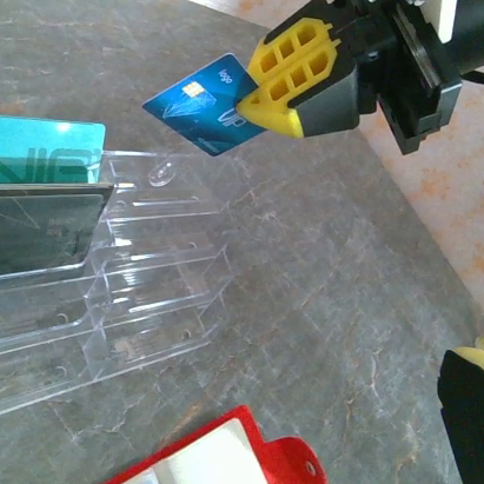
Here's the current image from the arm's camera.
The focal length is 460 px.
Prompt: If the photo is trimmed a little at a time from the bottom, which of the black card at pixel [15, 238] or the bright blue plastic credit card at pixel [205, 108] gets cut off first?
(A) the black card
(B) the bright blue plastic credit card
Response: A

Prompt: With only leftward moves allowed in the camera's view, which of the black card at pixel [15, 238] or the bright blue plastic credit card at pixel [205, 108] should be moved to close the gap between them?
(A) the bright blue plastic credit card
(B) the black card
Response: A

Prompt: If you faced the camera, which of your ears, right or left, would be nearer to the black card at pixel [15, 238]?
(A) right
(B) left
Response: A

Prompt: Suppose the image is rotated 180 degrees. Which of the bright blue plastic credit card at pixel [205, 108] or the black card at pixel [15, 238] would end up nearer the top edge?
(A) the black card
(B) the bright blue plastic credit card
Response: A

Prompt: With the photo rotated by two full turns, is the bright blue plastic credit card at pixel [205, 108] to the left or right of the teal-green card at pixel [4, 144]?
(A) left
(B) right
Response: B

